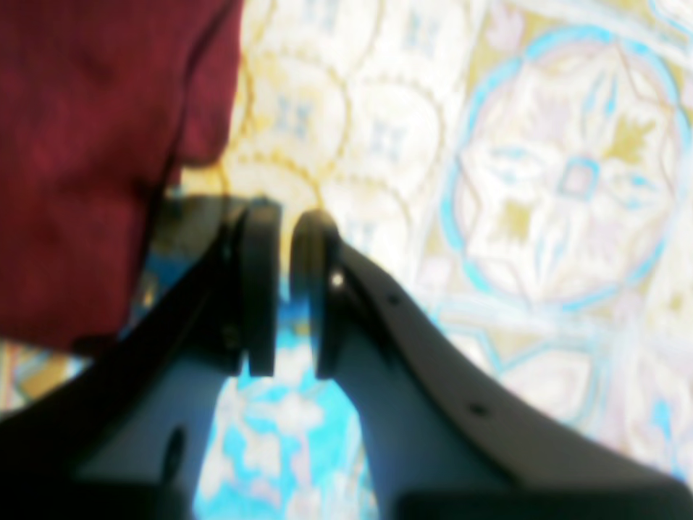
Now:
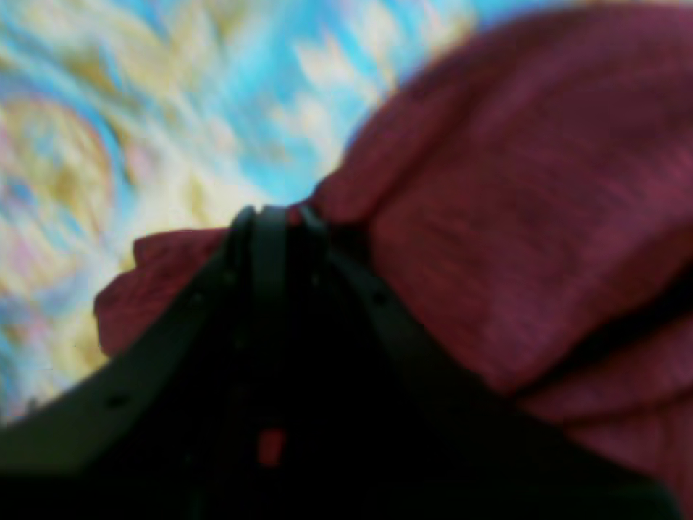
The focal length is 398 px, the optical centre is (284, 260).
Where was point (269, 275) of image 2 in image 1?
moved
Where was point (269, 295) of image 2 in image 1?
moved
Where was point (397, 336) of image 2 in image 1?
on the gripper
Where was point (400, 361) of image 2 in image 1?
on the gripper
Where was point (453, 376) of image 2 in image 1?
on the gripper
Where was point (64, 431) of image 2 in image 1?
on the gripper
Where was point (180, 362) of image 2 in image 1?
on the gripper
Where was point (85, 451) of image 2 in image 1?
on the gripper
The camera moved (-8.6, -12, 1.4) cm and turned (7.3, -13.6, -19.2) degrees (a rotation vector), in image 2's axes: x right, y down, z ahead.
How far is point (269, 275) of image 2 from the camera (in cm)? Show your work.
Same point in image 1: it moved, so can't triangulate
Estimated depth ≈ 9.4 cm
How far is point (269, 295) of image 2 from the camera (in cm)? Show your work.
Same point in image 1: it moved, so can't triangulate
Estimated depth ≈ 9.4 cm
